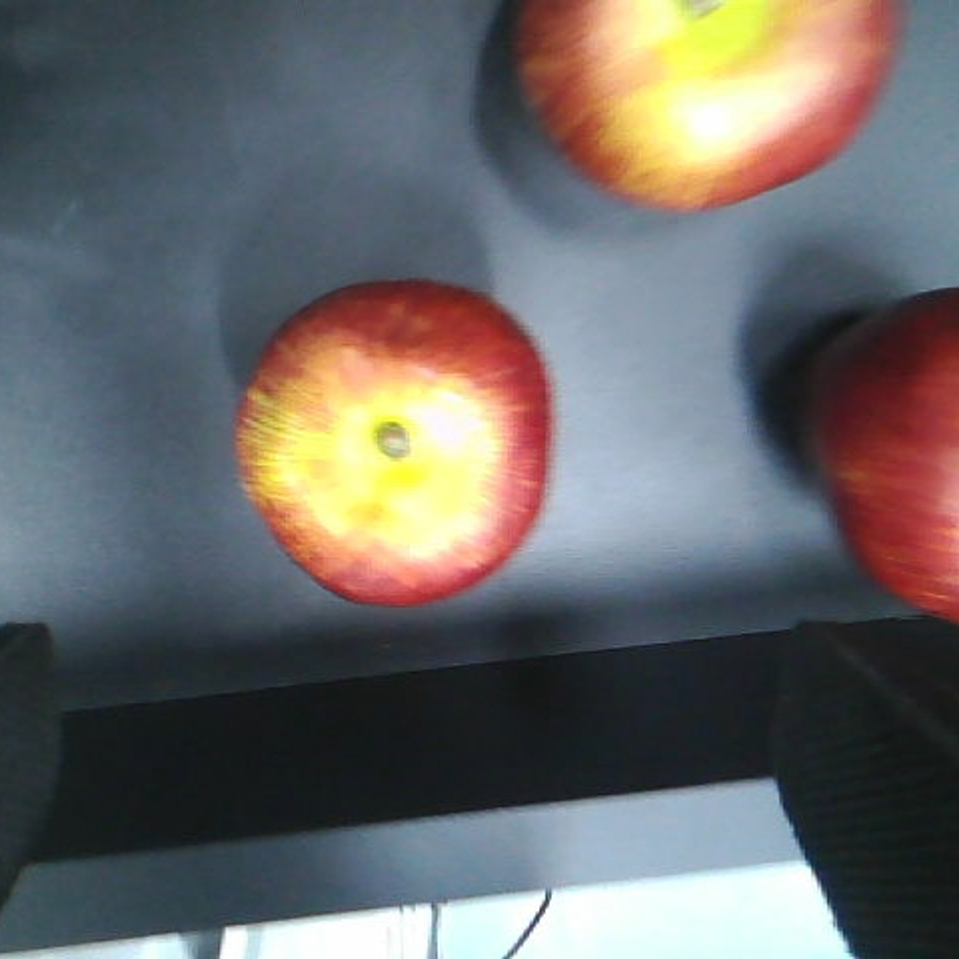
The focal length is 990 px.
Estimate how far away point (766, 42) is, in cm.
17.8
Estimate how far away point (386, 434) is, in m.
0.195
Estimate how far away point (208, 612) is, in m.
0.288
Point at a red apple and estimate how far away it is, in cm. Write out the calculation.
Location: (934, 414)
Edge pixels: (934, 292), (934, 612)
Apparent size = 612 - 292 = 320 px
True size ≈ 7.1 cm
Distance = focal length · true size / apparent size = 990 · 7.1 / 320 = 22.0 cm
